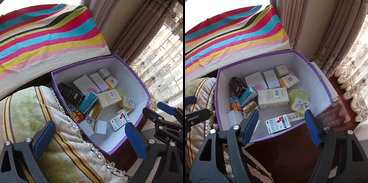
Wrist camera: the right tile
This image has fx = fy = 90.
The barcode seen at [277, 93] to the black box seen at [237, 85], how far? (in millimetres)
about 137 millimetres
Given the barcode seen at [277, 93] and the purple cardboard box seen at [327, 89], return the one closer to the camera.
the purple cardboard box
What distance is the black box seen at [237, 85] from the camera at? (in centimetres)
about 27.6 centimetres
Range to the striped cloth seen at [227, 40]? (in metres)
about 0.341 metres
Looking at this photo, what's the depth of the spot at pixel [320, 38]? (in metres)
about 0.723 metres
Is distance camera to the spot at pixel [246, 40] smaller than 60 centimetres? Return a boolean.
true
